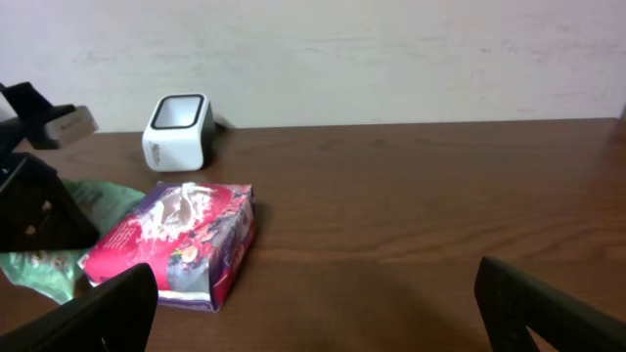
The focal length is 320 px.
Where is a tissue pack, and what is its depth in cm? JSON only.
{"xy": [176, 243], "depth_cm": 26.6}
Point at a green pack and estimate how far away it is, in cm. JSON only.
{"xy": [49, 259], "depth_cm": 27.2}
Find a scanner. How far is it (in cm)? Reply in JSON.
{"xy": [178, 129], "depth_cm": 45.6}
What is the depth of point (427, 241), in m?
0.338
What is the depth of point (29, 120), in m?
0.257
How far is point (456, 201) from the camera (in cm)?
39.3
